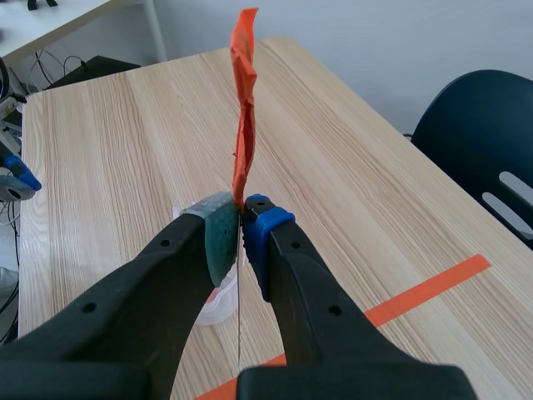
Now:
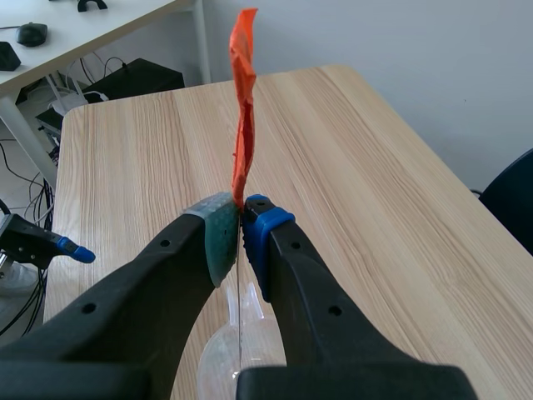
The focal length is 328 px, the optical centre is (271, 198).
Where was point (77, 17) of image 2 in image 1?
[27, 15]
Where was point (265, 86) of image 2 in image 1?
[211, 60]
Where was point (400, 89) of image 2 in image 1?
[343, 57]
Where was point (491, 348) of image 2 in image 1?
[405, 243]
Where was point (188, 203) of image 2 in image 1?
[145, 163]
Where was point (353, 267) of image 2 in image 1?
[291, 196]
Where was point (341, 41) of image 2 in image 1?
[284, 17]
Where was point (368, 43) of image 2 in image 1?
[308, 17]
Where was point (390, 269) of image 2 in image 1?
[322, 195]
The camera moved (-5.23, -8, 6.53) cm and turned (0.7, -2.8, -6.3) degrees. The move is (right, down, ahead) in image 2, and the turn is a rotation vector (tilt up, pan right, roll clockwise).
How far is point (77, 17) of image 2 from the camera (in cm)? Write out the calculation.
In image 1: (27, 15)
Lens distortion: small
With the camera's turn undone = (27, 15) rotated by (-0.7, 2.8, 6.3) degrees = (73, 2)
Disparity in y = 2 - 17 = -15 px
Pixels from centre = 2 - 198 = -196 px
Depth = (focal length · move down - pixels from centre · move ahead) / disparity = (328 · (-8) - (-196) · 6.53) / (-15) = (-2624 - (-1279.88)) / (-15) = -1344.12 / (-15) = 89.6 cm
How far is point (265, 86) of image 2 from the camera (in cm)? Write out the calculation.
In image 1: (211, 60)
Lens distortion: small
With the camera's turn undone = (211, 60) rotated by (-0.7, 2.8, 6.3) degrees = (243, 61)
Disparity in y = 61 - 86 = -25 px
Pixels from centre = 61 - 198 = -137 px
Depth = (focal length · move down - pixels from centre · move ahead) / disparity = (328 · (-8) - (-137) · 6.53) / (-25) = (-2624 - (-894.61)) / (-25) = -1729.39 / (-25) = 69.2 cm
